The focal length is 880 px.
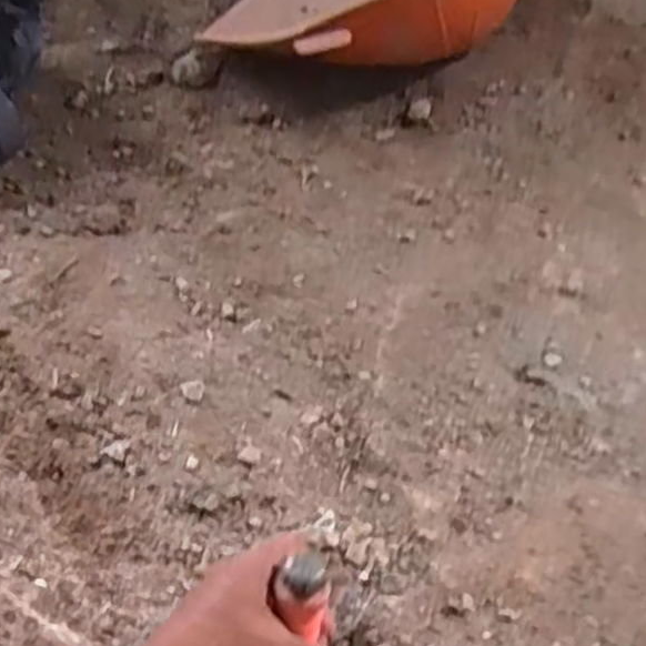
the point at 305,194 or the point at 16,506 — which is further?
the point at 305,194

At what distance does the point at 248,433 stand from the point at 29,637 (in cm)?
28.8

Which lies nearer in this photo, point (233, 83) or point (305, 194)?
point (305, 194)

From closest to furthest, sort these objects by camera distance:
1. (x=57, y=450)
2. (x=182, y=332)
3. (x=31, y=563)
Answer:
(x=31, y=563)
(x=57, y=450)
(x=182, y=332)

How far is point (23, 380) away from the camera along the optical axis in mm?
829

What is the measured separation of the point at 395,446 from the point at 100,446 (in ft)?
0.90

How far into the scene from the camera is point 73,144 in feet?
3.48

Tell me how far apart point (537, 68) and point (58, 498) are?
2.531 ft

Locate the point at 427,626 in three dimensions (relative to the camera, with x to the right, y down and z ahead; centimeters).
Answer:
(8.2, 24.0, 68.5)

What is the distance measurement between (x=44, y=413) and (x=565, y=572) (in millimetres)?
486

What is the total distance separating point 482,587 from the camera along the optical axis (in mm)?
718

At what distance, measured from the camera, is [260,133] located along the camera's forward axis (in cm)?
107.8

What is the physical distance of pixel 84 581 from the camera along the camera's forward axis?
2.290 ft

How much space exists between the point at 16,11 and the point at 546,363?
2.362 ft

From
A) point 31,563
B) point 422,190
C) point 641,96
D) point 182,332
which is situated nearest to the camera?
point 31,563

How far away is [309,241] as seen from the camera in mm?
957

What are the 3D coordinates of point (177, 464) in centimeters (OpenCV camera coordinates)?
(-13.2, 12.8, 77.9)

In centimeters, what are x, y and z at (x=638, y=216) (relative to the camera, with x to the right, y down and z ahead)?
(33.8, -11.1, 100.9)

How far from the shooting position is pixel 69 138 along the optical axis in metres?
1.07

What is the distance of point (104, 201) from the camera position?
1004 mm

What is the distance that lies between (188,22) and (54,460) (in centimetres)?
66.3

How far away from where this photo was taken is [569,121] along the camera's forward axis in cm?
109.3

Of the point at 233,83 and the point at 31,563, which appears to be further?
the point at 233,83
